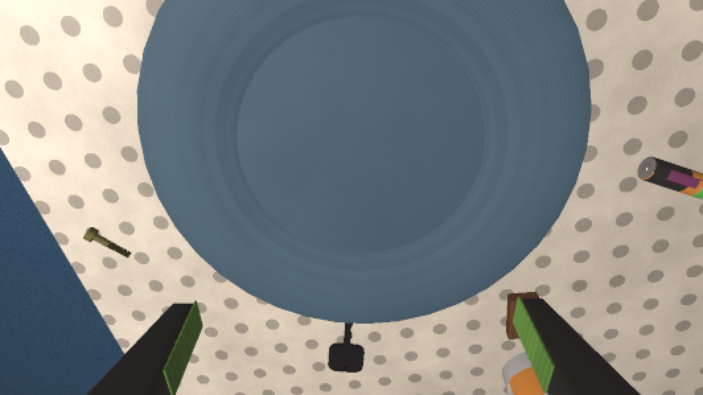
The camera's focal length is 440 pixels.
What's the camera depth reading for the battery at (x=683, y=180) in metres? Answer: 0.257 meters.
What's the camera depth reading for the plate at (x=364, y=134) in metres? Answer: 0.261 meters.
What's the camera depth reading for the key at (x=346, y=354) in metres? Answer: 0.342 meters.
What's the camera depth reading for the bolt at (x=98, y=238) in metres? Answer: 0.297 meters.
